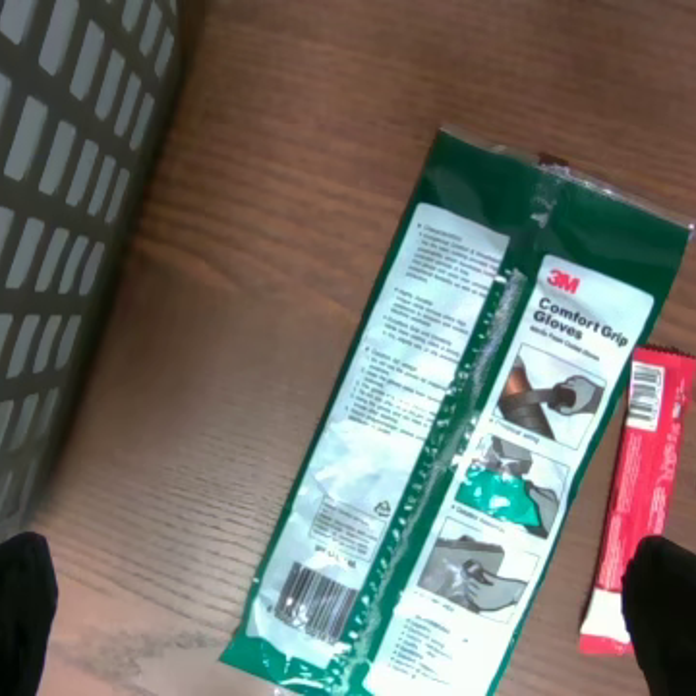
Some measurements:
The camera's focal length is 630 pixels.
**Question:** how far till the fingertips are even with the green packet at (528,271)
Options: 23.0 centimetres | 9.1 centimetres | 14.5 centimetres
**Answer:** 23.0 centimetres

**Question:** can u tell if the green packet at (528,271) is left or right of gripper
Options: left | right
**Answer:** right

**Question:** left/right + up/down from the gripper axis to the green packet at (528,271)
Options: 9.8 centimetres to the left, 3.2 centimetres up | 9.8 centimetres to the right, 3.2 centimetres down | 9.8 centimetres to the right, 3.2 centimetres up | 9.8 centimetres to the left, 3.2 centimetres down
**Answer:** 9.8 centimetres to the right, 3.2 centimetres down

